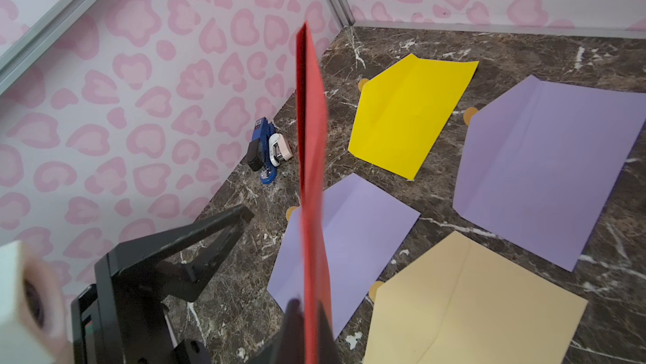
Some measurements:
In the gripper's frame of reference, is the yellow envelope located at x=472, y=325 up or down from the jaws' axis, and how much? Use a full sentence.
In the eye-in-hand camera, the up/down gap between the gripper's aim and the yellow envelope located at x=472, y=325 is 212 millimetres down.

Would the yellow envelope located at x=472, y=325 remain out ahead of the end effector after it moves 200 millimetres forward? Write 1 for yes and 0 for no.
0

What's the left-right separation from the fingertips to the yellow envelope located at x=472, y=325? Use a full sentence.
Centering the tool tip on the yellow envelope located at x=472, y=325 calls for a sideways translation of 179 millimetres to the right.

